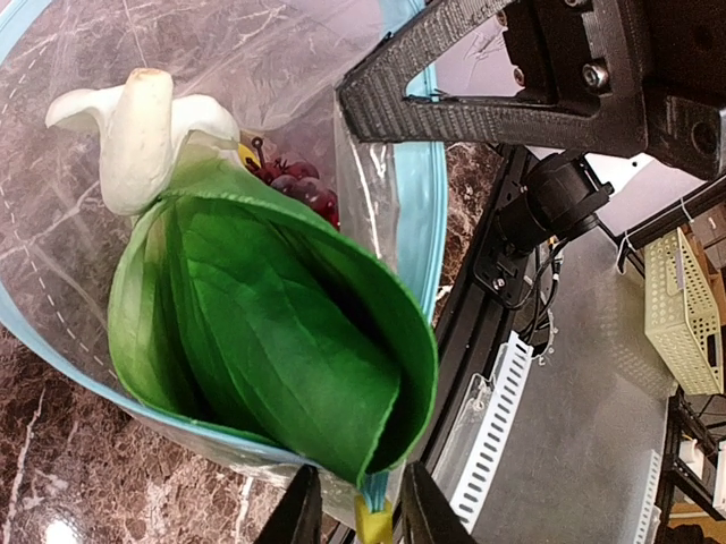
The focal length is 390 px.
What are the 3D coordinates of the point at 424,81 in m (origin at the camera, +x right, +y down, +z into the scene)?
(0.017, -0.047, 0.086)

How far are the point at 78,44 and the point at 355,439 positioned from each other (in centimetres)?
51.9

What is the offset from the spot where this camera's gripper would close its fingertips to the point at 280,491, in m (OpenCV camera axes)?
(-0.057, 0.109, 0.164)

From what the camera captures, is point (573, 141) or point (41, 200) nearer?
point (573, 141)

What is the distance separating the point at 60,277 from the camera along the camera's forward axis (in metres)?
0.25

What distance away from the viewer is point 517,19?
0.09m

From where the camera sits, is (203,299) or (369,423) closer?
(369,423)

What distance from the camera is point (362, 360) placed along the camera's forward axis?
81mm

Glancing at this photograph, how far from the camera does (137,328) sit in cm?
9.4

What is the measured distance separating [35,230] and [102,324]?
107 millimetres

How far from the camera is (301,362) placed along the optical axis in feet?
0.27

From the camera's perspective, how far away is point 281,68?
43.1 centimetres

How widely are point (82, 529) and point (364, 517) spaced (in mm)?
252

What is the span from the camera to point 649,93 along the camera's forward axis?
0.233 ft

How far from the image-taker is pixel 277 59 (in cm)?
43.6

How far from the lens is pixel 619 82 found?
7.2 cm

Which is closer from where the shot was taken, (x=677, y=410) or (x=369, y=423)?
(x=369, y=423)

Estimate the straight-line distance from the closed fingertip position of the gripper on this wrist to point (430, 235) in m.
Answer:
0.07

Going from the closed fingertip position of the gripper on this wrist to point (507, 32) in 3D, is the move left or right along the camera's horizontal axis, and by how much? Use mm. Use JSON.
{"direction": "right", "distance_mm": 44}

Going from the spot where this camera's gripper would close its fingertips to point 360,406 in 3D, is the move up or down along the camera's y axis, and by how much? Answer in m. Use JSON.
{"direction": "up", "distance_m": 0.028}

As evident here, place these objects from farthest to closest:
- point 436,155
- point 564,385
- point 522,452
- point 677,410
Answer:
point 677,410 → point 564,385 → point 522,452 → point 436,155

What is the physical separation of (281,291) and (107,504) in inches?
9.76

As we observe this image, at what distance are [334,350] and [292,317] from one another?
0.01 metres

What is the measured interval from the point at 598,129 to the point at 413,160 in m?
0.05

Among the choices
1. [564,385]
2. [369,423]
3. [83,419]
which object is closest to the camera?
[369,423]

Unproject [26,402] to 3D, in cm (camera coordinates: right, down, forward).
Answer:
(-23.9, 9.5, 20.3)

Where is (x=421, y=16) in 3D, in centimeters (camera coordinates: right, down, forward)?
(1.5, -5.8, 7.4)
